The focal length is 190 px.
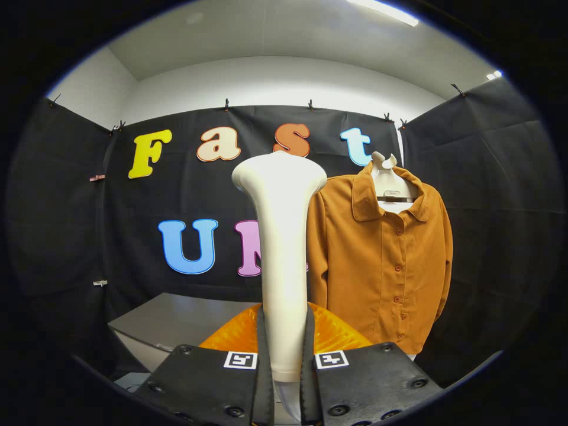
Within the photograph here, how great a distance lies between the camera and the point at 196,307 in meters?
0.492

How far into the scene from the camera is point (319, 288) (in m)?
0.395

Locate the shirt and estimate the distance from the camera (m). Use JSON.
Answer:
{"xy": [380, 260], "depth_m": 0.406}

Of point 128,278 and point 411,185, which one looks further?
point 128,278

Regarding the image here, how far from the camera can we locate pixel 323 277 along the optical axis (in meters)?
0.403

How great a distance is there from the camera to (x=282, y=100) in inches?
41.31

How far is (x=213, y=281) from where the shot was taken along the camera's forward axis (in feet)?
2.921

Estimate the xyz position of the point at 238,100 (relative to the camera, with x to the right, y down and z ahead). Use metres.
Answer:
(-0.287, -0.817, 1.011)

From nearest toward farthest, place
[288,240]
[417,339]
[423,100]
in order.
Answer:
[288,240], [417,339], [423,100]

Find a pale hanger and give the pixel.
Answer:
(390, 177)

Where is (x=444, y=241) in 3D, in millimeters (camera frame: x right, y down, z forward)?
(467, 88, 418)

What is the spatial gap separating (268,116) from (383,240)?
3.264 feet

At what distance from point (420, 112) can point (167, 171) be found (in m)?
2.032

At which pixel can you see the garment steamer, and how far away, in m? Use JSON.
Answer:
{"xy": [282, 236], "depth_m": 0.125}

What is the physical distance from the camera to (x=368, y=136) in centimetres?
110.0

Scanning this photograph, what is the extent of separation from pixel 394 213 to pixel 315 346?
0.419 m

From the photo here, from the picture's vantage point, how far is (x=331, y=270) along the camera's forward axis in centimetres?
40.2

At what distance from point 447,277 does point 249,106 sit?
1.349 meters

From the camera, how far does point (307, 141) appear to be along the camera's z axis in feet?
3.366

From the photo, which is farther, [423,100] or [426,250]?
[423,100]

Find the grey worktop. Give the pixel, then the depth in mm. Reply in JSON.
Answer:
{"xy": [170, 319], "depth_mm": 389}
